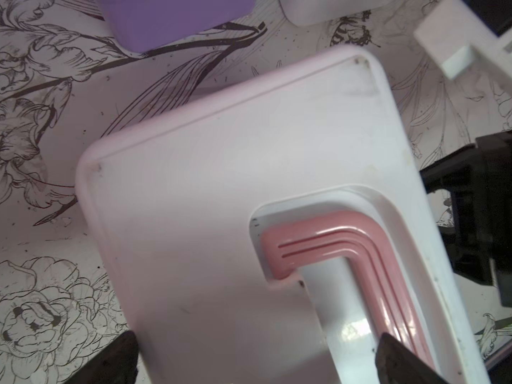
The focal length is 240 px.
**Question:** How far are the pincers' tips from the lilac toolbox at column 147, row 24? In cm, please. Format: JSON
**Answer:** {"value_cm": 23.4}

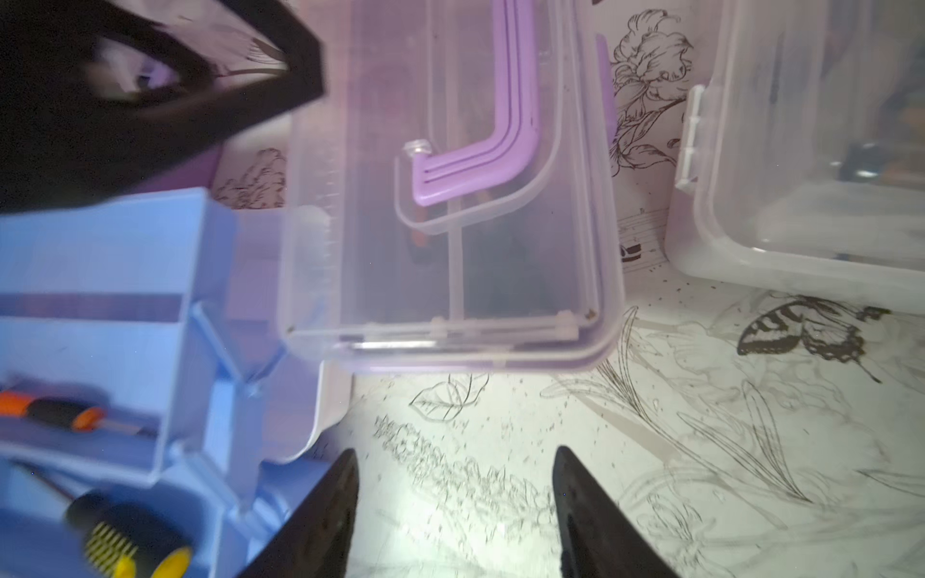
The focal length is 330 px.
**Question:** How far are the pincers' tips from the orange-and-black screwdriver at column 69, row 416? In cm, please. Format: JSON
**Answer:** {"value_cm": 21.6}

